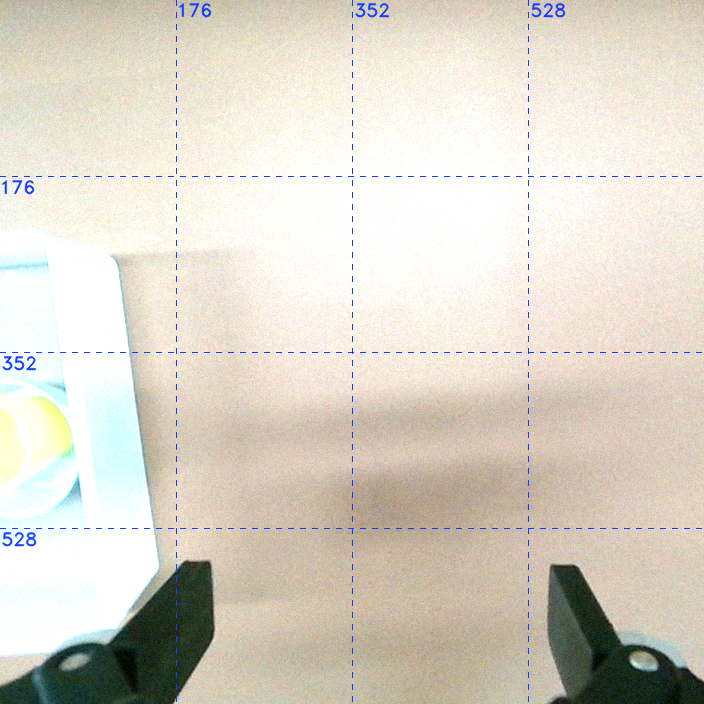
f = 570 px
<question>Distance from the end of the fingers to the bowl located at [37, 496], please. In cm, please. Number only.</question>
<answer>44.9</answer>
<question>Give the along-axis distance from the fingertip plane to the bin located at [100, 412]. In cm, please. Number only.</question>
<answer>29.4</answer>
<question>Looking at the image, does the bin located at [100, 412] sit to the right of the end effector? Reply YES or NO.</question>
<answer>NO</answer>
